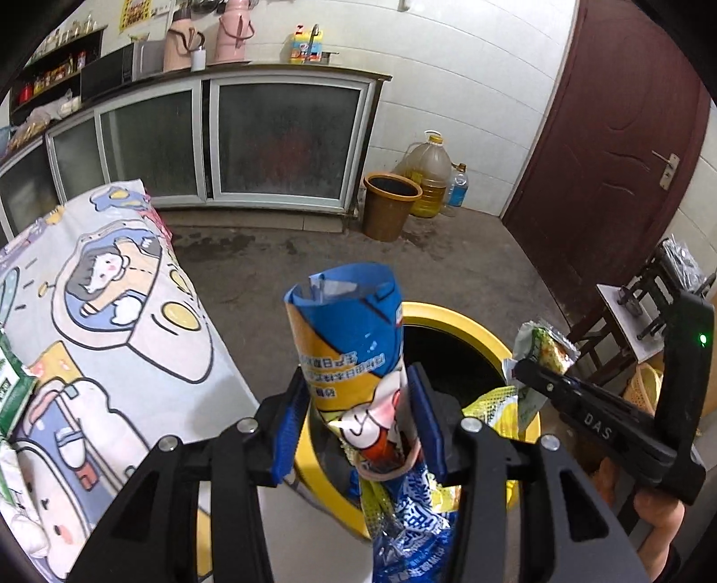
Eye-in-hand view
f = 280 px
**Estimate the camera's range to the point at (208, 423). I need it in m. Tell me briefly.**
Somewhere near 0.162 metres.

**How far would I have to move to get from the point at (373, 76) to the point at (189, 247) in a straight line? I need it in m. Tell me briefly.**
Straight line: 1.020 metres.

**how far away is the point at (158, 335) from the table located at (133, 340)
I need it in m. Answer in a sentence.**
That's roughly 0.025 metres.

